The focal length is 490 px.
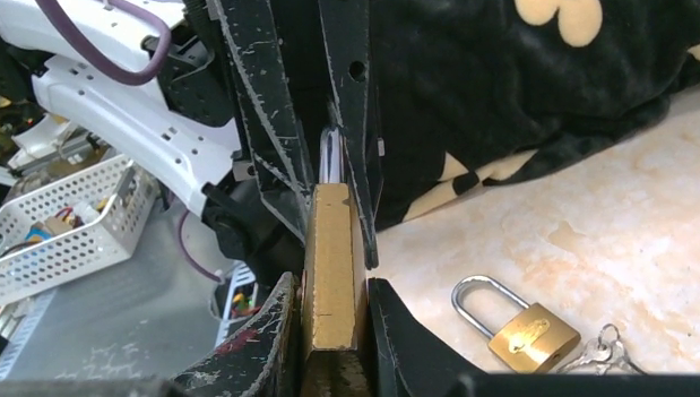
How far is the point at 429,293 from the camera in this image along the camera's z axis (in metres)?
0.469

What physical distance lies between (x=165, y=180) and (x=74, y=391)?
477 millimetres

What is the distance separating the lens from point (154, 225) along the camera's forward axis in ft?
2.610

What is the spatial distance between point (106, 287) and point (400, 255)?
0.457m

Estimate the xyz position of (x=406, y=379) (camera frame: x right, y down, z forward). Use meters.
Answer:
(0.009, 0.027, 0.073)

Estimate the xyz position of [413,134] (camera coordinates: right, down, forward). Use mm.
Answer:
(66, -66, 508)

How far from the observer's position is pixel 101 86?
45.6cm

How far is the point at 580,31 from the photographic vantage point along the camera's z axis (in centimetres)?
45.8

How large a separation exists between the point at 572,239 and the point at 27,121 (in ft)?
4.442

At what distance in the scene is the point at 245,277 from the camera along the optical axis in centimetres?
59.9

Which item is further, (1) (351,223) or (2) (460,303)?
(2) (460,303)

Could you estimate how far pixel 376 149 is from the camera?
0.805ft

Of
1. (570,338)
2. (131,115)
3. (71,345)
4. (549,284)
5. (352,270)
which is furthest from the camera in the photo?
(71,345)

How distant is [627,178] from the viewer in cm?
47.6

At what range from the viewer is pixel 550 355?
35.7cm

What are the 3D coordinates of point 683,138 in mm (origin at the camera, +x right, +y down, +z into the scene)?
(335, -60, 483)

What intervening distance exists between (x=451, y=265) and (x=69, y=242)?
0.561 m

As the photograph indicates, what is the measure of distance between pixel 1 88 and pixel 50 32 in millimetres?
107

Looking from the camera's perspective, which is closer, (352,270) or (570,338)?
(352,270)

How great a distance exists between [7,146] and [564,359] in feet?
4.813

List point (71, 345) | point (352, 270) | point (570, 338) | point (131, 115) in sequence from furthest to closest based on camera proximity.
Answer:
point (71, 345)
point (131, 115)
point (570, 338)
point (352, 270)

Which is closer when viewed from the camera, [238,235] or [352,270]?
[352,270]

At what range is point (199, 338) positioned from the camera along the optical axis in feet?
1.801
